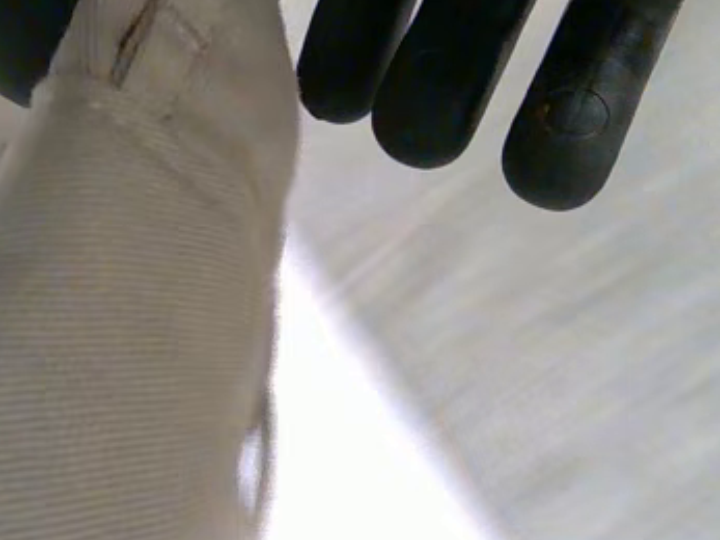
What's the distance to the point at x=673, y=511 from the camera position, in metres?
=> 0.558 metres
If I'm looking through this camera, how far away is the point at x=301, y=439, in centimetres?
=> 60.1 centimetres
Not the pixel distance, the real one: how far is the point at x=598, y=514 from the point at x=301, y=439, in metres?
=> 0.207 metres
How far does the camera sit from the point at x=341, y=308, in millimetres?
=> 668 millimetres
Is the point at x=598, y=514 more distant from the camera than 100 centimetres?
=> no
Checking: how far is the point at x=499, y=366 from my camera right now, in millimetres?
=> 610 millimetres
